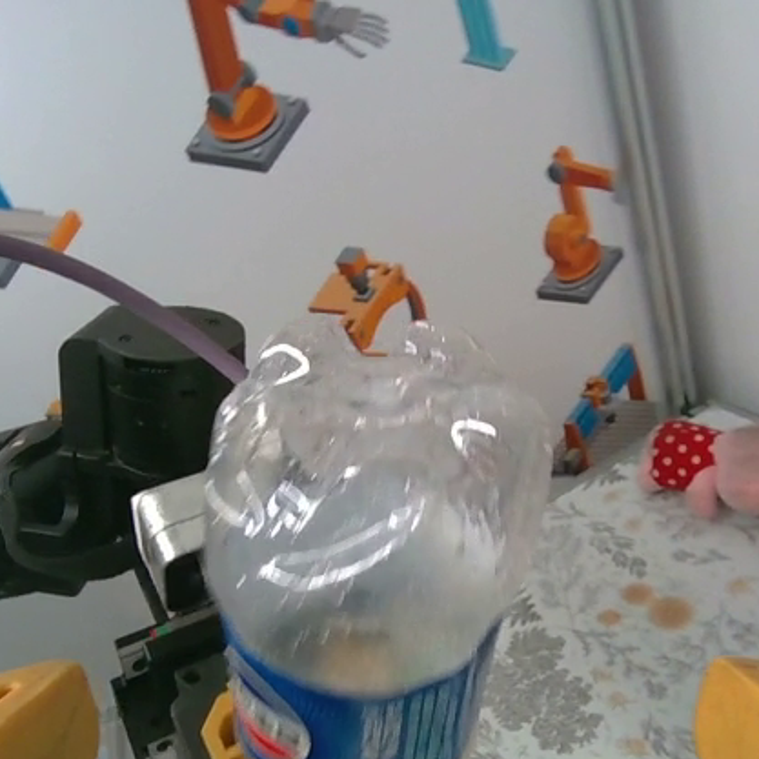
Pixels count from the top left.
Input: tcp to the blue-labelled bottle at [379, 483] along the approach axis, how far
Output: 0.023 meters.
